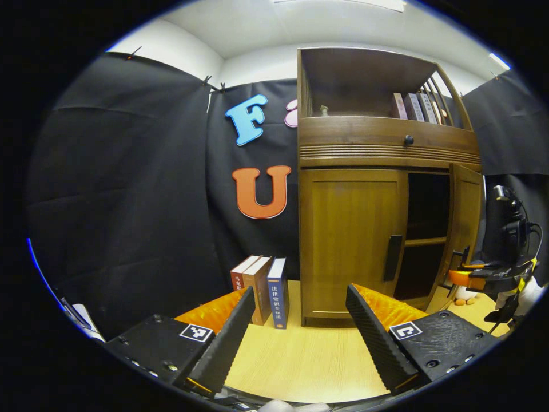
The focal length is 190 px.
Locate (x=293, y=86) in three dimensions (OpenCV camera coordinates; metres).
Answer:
(0.077, -0.790, 0.847)

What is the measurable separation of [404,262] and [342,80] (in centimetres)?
84.5

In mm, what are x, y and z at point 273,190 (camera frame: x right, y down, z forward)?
(-5, -85, 905)

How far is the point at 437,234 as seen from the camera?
1.106ft

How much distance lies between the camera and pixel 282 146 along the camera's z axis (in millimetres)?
881

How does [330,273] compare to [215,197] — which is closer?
[330,273]

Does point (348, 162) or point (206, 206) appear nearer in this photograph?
point (348, 162)

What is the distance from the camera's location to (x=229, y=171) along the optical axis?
0.96m

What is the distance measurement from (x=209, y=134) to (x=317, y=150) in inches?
31.19

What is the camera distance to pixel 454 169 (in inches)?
11.58

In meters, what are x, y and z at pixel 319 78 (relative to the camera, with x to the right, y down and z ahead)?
(0.167, -0.641, 0.605)

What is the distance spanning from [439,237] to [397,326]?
18.48 inches

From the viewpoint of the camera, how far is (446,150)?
298 mm

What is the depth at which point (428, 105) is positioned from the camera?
0.44m

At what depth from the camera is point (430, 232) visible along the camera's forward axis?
345 mm

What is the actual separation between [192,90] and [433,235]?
1306 millimetres

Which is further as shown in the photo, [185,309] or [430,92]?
[185,309]

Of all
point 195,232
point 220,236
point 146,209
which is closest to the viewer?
point 146,209

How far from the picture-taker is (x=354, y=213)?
1.309 feet

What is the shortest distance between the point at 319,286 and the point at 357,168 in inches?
14.57

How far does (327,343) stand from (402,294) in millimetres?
296

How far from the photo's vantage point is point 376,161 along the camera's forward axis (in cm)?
36.4

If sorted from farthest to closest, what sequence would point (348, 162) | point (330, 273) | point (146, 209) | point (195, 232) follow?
point (195, 232)
point (146, 209)
point (330, 273)
point (348, 162)
